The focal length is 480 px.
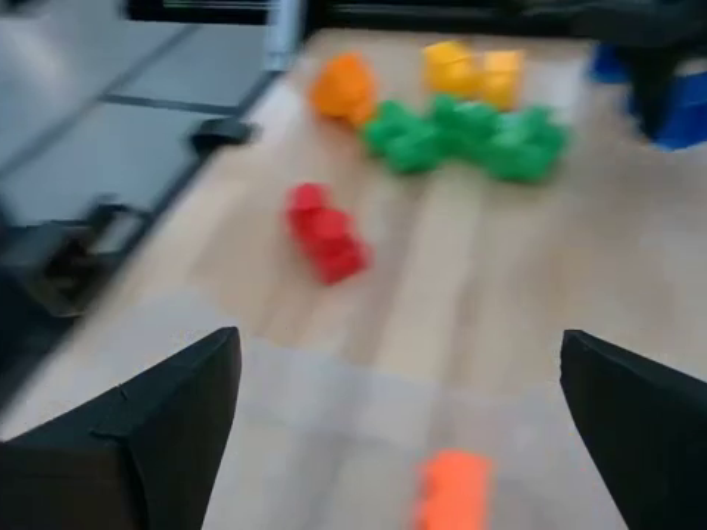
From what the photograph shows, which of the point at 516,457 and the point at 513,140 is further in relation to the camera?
the point at 513,140

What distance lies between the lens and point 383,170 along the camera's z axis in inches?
14.68

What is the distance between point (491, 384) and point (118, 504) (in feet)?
0.70

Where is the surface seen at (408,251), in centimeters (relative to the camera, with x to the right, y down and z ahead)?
(3.7, -0.9, 31.5)

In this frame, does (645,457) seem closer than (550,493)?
Yes

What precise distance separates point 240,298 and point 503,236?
176mm

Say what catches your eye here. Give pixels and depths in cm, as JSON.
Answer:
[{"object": "brick", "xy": [698, 103], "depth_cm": 30.6}]

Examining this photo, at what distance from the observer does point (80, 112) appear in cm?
216.7

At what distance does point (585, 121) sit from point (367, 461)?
331 millimetres

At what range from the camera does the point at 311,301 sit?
294 millimetres

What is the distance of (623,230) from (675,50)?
0.11 metres

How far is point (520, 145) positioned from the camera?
1.083 ft

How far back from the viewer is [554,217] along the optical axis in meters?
0.32

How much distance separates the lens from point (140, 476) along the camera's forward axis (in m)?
0.07

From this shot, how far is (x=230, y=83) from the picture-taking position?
2.24 metres

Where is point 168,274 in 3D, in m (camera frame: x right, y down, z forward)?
(-0.124, 0.007, 0.321)

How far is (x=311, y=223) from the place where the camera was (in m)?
0.29

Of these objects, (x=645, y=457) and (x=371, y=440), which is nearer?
(x=645, y=457)
